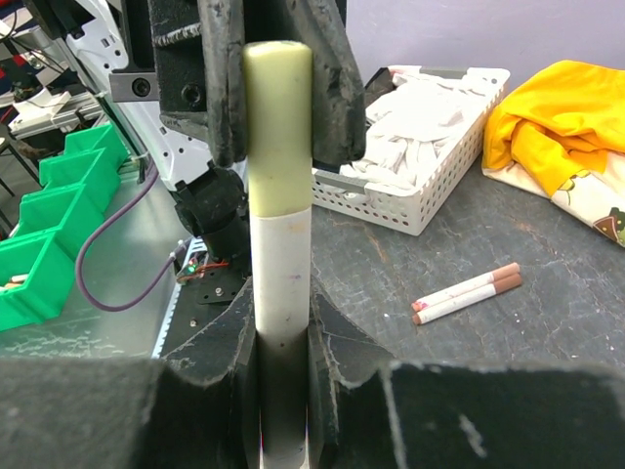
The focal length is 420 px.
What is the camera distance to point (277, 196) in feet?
0.28

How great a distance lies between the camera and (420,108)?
1.918ft

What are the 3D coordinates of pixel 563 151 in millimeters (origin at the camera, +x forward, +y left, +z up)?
(509, -294, 97)

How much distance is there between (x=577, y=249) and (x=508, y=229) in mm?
74

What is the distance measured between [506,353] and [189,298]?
0.39 meters

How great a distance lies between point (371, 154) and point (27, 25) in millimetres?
627

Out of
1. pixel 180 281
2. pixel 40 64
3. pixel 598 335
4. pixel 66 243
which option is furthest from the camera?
pixel 40 64

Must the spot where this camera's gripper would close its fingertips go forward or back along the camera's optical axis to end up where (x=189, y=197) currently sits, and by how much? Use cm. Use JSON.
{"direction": "forward", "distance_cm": 34.8}

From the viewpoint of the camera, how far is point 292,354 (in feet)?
0.34

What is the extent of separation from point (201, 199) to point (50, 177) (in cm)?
54.0

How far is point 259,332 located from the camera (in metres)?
0.10

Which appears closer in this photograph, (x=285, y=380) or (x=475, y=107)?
(x=285, y=380)

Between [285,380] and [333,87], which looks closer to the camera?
[333,87]

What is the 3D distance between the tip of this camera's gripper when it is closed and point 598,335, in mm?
384

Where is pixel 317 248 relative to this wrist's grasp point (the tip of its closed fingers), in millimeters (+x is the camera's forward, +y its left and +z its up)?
(433, -17, -2)

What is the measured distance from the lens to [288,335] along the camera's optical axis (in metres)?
0.10

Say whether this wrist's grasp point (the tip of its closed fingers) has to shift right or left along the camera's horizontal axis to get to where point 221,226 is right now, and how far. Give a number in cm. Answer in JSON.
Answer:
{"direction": "left", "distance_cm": 11.1}

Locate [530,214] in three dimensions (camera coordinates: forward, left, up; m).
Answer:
(0.528, -0.265, 0.024)

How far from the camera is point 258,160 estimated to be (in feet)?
0.26

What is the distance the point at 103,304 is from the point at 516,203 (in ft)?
1.95

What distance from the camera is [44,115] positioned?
1232 mm

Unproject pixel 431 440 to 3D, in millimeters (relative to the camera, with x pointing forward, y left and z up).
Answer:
(31, -9, -15)

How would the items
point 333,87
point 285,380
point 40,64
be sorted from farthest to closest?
point 40,64 → point 285,380 → point 333,87

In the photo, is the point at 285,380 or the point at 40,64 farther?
the point at 40,64

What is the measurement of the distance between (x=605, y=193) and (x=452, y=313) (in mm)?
204

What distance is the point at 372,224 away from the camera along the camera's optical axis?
0.59 m

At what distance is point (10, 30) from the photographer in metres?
0.68
